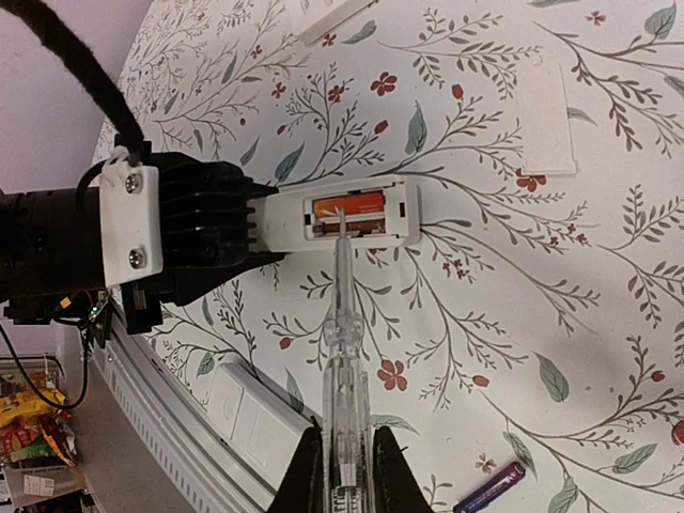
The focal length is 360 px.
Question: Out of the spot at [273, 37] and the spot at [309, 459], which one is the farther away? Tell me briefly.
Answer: the spot at [273, 37]

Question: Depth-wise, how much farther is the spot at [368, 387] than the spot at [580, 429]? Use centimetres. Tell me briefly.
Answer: Around 6.4 cm, I think.

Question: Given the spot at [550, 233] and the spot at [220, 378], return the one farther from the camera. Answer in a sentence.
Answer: The spot at [220, 378] is the farther one.

